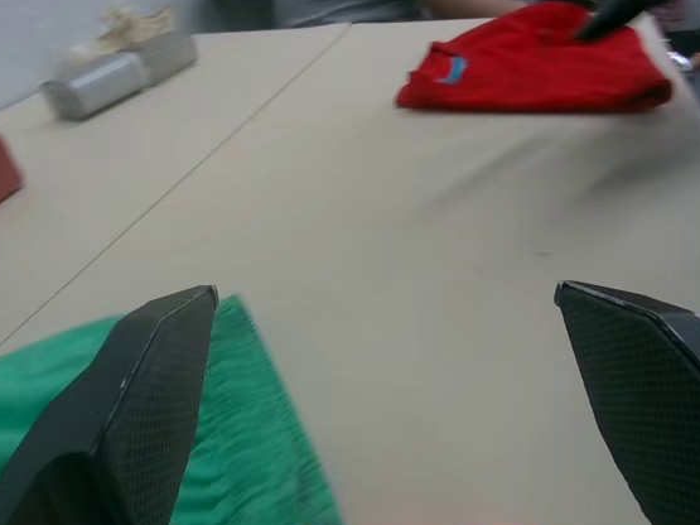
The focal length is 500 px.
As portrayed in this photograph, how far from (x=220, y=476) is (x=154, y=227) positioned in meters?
0.24

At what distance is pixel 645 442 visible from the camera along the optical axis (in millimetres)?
76

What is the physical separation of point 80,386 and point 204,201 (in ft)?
1.14

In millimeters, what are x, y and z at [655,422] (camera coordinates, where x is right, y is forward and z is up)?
(45, 74, -23)

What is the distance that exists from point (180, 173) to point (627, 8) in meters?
0.36

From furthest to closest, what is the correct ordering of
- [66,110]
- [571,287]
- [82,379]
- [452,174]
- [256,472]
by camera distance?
[66,110] > [452,174] > [256,472] > [571,287] > [82,379]

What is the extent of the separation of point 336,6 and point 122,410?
105.5cm

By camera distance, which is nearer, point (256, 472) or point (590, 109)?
point (256, 472)

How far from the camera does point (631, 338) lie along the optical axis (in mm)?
79

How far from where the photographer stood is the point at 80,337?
24.3 centimetres

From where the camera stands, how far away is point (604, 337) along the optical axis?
0.285 ft

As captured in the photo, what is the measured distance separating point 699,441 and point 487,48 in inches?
19.37

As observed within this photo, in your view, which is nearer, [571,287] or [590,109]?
[571,287]

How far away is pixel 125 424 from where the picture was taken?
60mm

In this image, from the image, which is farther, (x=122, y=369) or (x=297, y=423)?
(x=297, y=423)

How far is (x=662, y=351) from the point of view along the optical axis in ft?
0.23

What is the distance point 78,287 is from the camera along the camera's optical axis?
12.45 inches

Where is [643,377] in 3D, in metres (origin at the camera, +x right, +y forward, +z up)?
(0.044, 0.076, -0.017)

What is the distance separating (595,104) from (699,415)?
400 millimetres

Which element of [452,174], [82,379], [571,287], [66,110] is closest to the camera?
[82,379]

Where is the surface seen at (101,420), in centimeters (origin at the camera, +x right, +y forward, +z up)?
(-2.9, 5.7, -1.8)

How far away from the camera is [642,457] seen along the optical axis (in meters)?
0.08

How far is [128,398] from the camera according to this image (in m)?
0.06
